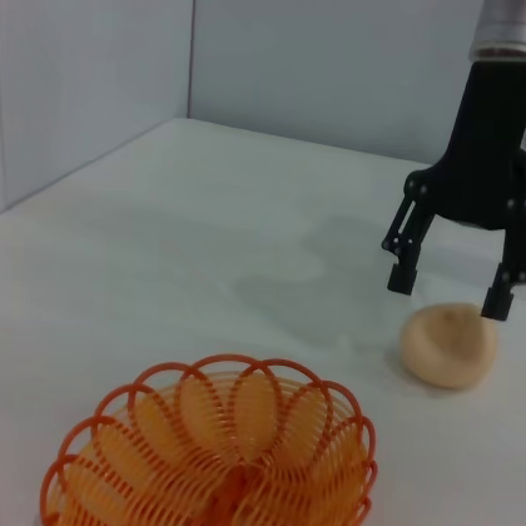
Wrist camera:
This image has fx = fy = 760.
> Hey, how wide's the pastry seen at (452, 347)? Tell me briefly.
Probably around 5.9cm.
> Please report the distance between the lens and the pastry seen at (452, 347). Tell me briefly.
About 47.9cm.
